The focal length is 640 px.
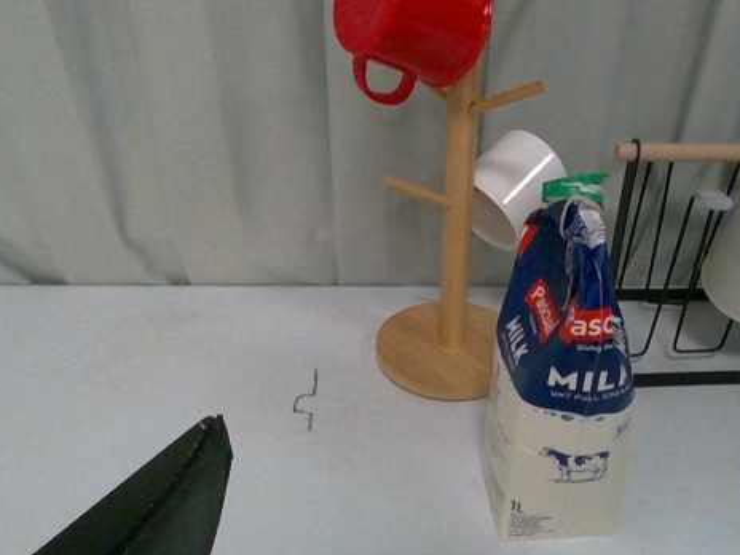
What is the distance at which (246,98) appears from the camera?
51.5 centimetres

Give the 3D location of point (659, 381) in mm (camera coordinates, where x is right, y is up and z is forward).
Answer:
(233, -84, 493)

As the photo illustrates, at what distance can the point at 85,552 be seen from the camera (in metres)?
0.071

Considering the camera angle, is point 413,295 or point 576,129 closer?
point 576,129

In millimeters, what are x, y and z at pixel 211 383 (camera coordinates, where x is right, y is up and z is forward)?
(-125, -84, 514)

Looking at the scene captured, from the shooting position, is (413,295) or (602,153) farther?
(413,295)

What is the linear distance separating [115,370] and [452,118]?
0.336 m

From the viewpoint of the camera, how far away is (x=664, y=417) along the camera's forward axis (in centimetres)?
46.2

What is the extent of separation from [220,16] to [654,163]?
0.354 metres

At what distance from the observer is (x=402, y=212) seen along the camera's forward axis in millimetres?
568

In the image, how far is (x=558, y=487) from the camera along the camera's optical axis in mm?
350

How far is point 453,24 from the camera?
361mm

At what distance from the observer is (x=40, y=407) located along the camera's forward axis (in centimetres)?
49.6

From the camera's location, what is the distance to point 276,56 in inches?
19.62

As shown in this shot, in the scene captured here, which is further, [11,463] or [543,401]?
[11,463]

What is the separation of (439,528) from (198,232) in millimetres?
345

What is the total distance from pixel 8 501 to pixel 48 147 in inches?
10.98

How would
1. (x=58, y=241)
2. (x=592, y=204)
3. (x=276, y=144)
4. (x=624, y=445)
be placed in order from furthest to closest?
1. (x=58, y=241)
2. (x=276, y=144)
3. (x=624, y=445)
4. (x=592, y=204)

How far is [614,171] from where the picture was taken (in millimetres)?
544

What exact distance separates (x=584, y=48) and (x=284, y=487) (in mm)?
384

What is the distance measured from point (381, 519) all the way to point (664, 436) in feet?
0.707

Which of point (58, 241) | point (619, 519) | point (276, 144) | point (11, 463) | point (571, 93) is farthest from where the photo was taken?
point (58, 241)

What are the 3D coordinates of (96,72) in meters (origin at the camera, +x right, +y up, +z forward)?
(-0.212, 0.159, 0.513)
